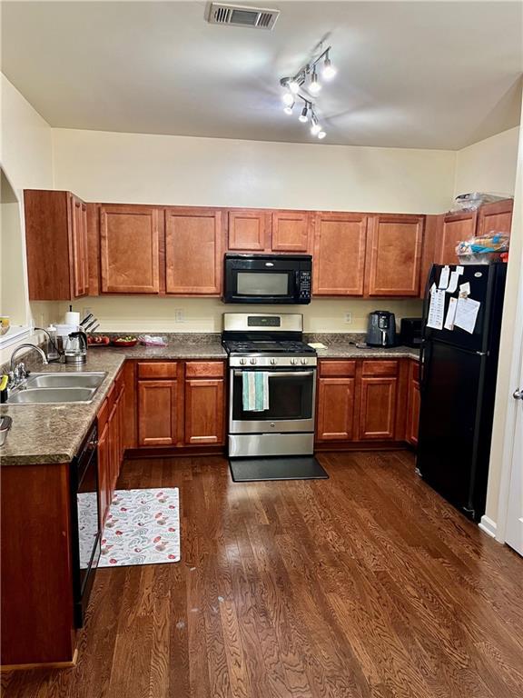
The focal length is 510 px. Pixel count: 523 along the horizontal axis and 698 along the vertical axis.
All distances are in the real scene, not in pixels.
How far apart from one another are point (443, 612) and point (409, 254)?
9.84 ft

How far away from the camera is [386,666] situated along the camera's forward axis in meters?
2.05

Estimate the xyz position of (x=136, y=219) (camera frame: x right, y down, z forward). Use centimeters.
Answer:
(-101, -105, 416)

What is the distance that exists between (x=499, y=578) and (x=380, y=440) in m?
1.87

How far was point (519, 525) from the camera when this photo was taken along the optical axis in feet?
9.46

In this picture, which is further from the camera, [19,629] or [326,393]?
[326,393]

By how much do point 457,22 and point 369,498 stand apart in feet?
9.27

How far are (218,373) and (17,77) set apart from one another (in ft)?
7.82

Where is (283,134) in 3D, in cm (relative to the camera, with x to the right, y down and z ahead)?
(18, -178, 425)

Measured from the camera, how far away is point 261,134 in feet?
14.0

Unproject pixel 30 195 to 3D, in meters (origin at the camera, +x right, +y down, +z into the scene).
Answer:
(-1.51, -1.00, 3.35)

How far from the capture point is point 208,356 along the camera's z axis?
4.09m

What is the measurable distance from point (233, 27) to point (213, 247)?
6.53 ft

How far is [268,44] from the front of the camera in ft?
8.54

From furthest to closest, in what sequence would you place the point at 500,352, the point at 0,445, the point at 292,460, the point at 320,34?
1. the point at 292,460
2. the point at 500,352
3. the point at 320,34
4. the point at 0,445

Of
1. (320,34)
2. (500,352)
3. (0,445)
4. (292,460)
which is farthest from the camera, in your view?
(292,460)

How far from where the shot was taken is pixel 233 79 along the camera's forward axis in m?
3.07

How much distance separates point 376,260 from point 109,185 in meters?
2.37

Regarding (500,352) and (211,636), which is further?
(500,352)

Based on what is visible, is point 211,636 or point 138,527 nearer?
point 211,636

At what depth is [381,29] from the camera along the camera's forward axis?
2.43 m

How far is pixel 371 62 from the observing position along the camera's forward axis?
280cm

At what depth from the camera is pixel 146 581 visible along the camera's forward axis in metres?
2.56
